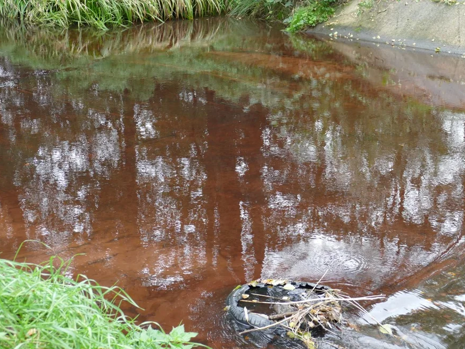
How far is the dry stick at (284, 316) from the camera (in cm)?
303.1
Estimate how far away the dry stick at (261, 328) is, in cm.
296.9
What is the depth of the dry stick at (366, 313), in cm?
311.5
